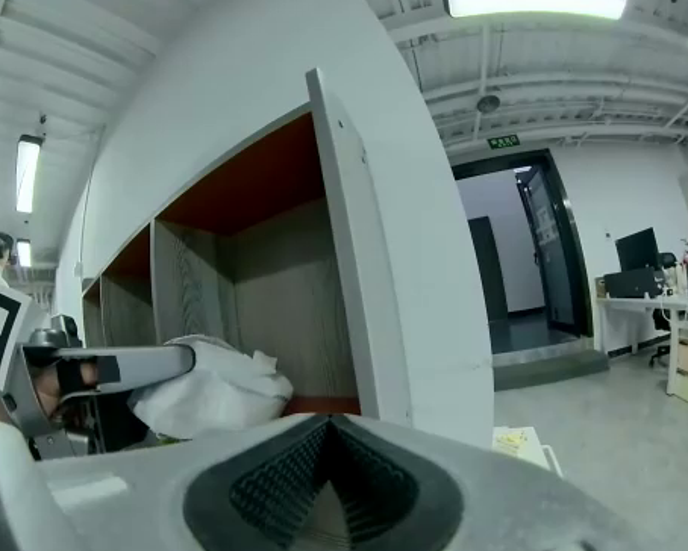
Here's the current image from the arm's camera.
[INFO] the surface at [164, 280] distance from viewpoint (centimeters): 24
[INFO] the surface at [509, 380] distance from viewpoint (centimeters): 205
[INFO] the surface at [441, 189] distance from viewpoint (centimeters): 25
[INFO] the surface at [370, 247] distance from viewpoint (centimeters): 18
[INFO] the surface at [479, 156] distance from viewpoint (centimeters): 241
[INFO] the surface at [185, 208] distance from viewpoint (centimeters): 24
